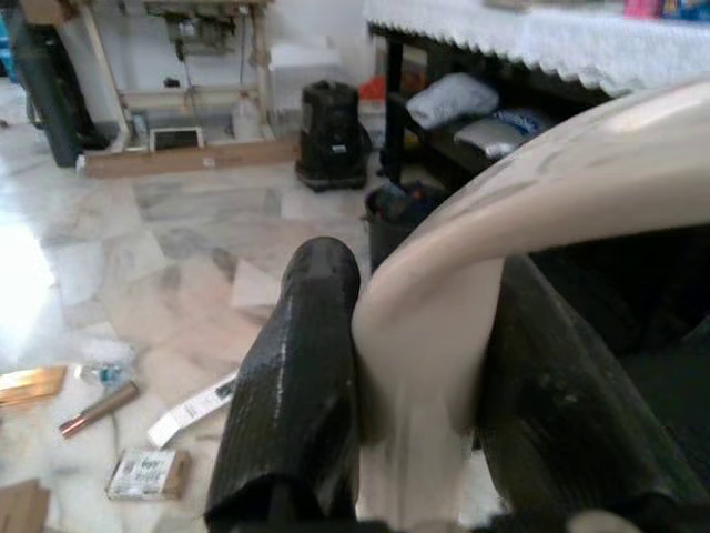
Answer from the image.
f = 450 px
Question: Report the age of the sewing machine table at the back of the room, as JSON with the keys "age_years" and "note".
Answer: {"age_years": null, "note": "The age can't be told from the photo."}

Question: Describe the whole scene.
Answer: A gripper with dark jaws is holding a curved cream-colored object close to the camera in a room with a marble-look floor. Small boxes and other items are scattered on the floor to the left, and a sewing machine table and a black machine stand at the back. On the right is a dark table with a white lace-edged cloth and folded items on the shelf beneath it.

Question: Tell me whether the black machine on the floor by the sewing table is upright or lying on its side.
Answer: The black machine is standing upright.

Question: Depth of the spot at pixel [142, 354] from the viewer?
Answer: 110.6 cm

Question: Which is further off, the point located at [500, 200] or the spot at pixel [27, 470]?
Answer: The spot at pixel [27, 470]

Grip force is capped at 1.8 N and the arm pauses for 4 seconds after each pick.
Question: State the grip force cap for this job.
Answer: 1.8 N

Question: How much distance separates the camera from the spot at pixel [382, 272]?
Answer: 6.2 cm

